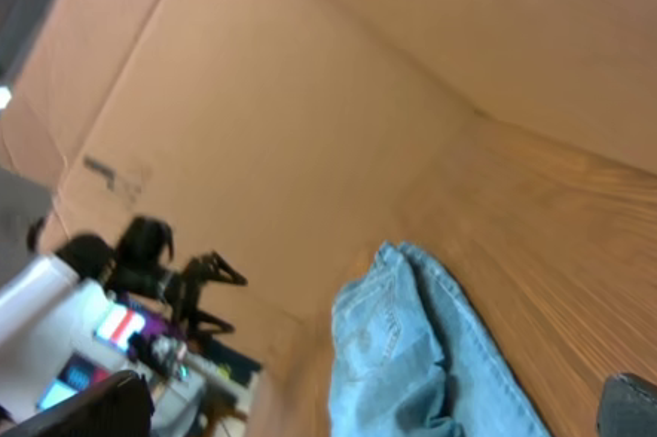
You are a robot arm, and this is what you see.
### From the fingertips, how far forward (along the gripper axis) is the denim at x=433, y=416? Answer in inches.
Around 10.8 in forward.

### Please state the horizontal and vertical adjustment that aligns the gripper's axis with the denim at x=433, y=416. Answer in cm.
Go 5.5 cm to the right and 29.9 cm down.

